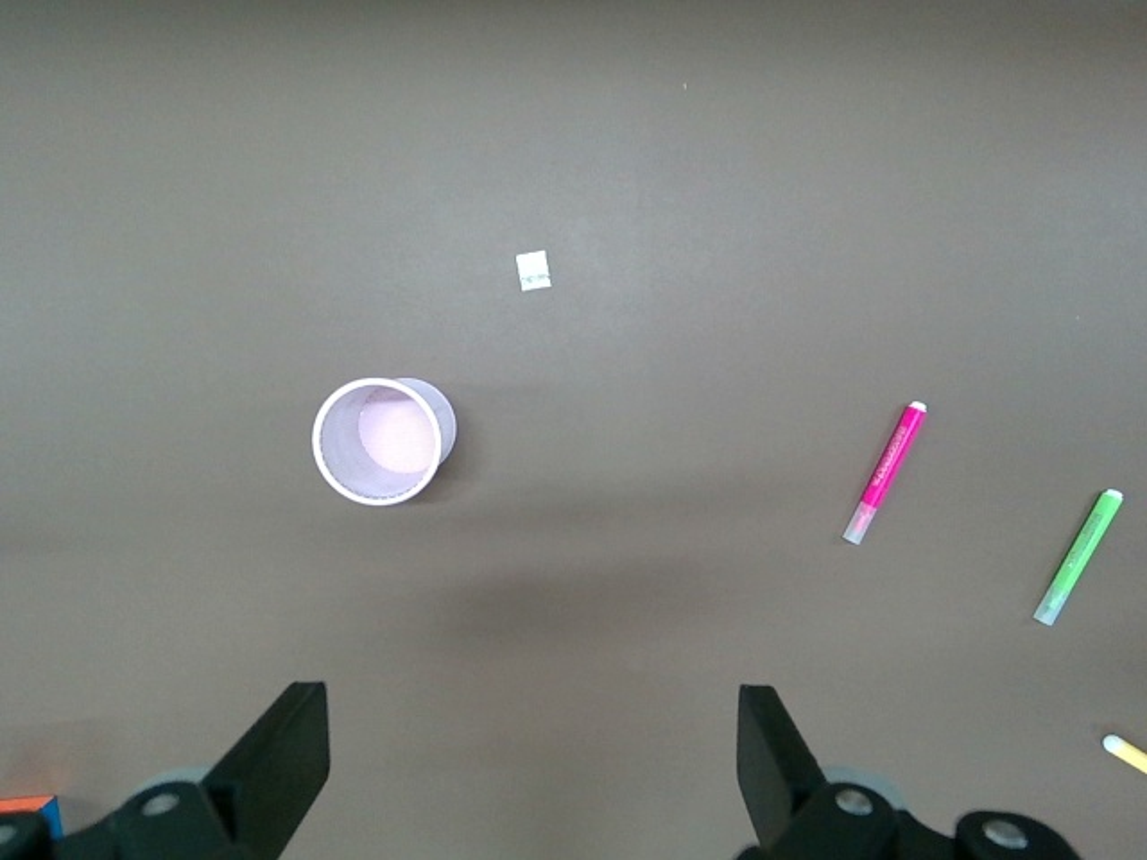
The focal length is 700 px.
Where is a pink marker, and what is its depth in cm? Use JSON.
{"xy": [914, 416], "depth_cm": 58.7}
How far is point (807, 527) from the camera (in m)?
0.603
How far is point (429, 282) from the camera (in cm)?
56.6
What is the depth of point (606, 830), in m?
0.630
